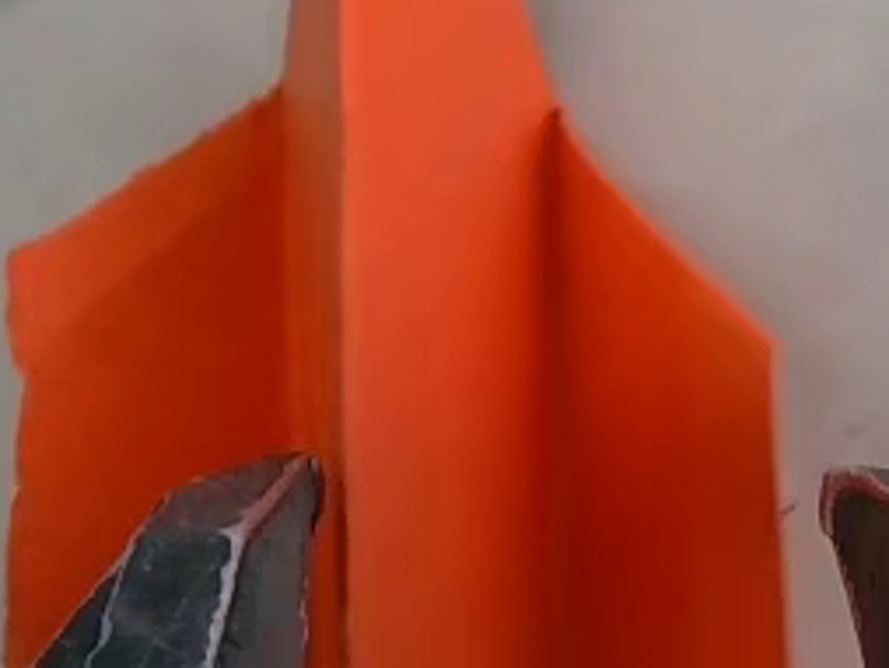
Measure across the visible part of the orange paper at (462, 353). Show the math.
Actual size ≈ 7.3 cm
Edges: (26, 391), (755, 329)
Size in the image = √((755 − 26)² + (391 − 329)²) = 732 px
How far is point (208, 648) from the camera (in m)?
0.069
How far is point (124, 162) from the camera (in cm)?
14.6
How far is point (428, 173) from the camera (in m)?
0.107
